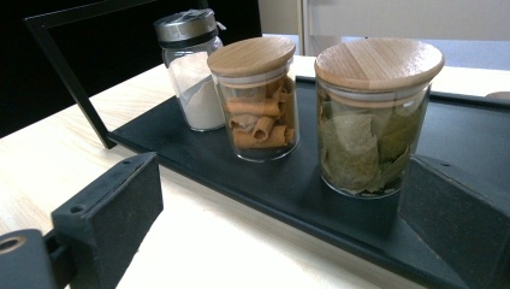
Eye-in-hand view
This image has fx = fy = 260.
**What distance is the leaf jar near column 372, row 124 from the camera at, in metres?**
Close to 0.147 metres.

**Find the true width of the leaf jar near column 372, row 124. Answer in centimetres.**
That'd be about 6.1 centimetres.

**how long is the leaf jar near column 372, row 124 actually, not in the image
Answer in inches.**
Roughly 4.1 inches at its longest.

